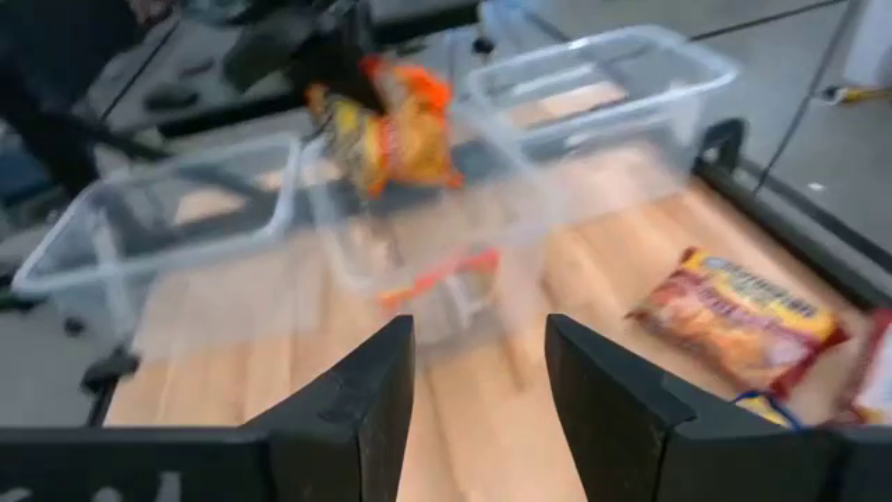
Question: How far does the hand have to reach forward to get level with the packet near column 747, row 326?
Answer: 0.232 meters

Question: Camera view: the packet near column 747, row 326 left or right of the gripper?
Answer: right

